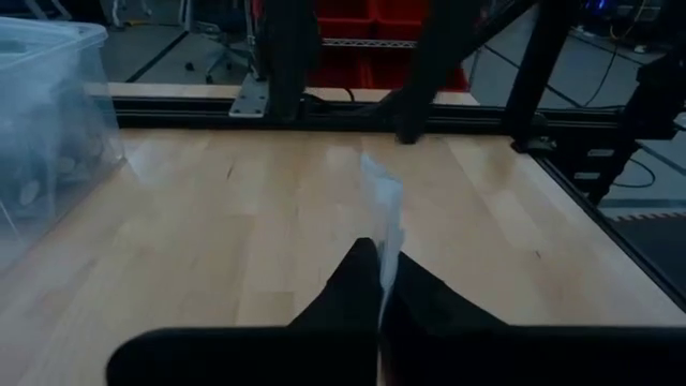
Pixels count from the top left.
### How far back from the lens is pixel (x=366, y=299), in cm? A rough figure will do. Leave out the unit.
7

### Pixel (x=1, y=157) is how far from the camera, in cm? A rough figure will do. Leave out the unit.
28

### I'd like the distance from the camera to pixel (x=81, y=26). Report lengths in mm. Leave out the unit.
349

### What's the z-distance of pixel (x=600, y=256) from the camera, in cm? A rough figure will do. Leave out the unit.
34

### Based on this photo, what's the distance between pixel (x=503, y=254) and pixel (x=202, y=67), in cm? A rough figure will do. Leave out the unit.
333

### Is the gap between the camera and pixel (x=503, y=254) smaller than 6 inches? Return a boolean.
False

